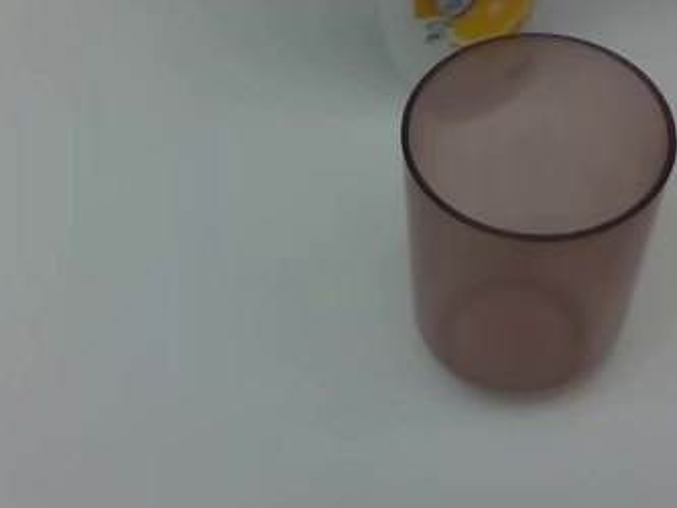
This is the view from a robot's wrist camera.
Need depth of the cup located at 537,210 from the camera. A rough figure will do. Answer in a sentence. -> In this image, the depth of the cup located at 537,210 is roughly 37 cm.
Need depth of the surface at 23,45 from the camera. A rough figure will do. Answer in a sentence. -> In this image, the depth of the surface at 23,45 is roughly 49 cm.
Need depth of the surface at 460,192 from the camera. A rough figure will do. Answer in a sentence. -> In this image, the depth of the surface at 460,192 is roughly 36 cm.
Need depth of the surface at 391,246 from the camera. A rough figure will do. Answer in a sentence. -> In this image, the depth of the surface at 391,246 is roughly 43 cm.
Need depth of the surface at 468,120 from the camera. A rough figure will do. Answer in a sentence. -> In this image, the depth of the surface at 468,120 is roughly 35 cm.
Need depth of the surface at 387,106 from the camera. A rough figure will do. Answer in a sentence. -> In this image, the depth of the surface at 387,106 is roughly 46 cm.
